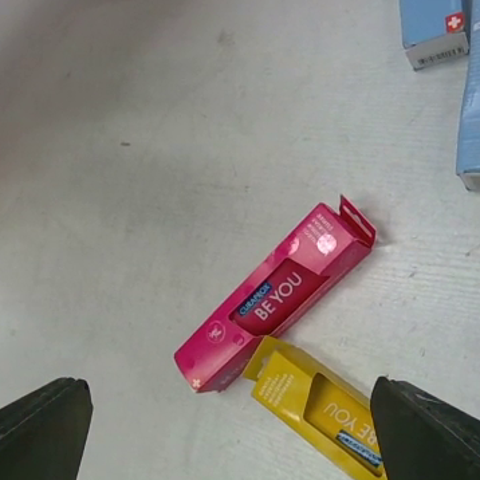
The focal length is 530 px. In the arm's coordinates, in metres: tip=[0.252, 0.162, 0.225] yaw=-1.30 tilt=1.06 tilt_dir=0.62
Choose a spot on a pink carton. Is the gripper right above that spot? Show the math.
Pink carton: at (329, 244)
Where the gripper would land: (407, 370)
Error right in the image ≈ -0.041 m
Error up in the image ≈ 0.082 m
Image right, in the arm's axes = (cos(yaw), sin(yaw)) = (cos(-1.30), sin(-1.30)) = (0.267, -0.964)
Image up, in the arm's axes = (-sin(yaw), cos(yaw)) = (0.964, 0.267)
Move = error right × image right + error up × image up = -0.041 × (0.267, -0.964) + 0.082 × (0.964, 0.267) = (0.068, 0.061) m
Target = tip + move = (0.252, 0.162) + (0.068, 0.061) = (0.320, 0.223) m
Distance to move = √(0.068² + 0.061²) = 0.091 m
Lined up (within 0.02 m)? 0.091 ≥ 0.02, so no
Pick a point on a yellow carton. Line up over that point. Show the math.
Yellow carton: at (307, 396)
Where the gripper would land: (407, 370)
Error right in the image ≈ -0.058 m
Error up in the image ≈ -0.017 m
Image right, in the arm's axes = (cos(yaw), sin(yaw)) = (cos(-1.30), sin(-1.30)) = (0.267, -0.964)
Image up, in the arm's axes = (-sin(yaw), cos(yaw)) = (0.964, 0.267)
Move = error right × image right + error up × image up = -0.058 × (0.267, -0.964) + (-0.017) × (0.964, 0.267) = (-0.032, 0.051) m
Target = tip + move = (0.252, 0.162) + (-0.032, 0.051) = (0.220, 0.213) m
Distance to move = √((-0.032)² + 0.051²) = 0.060 m
Lined up already (within 0.02 m)? 0.060 ≥ 0.02, so no
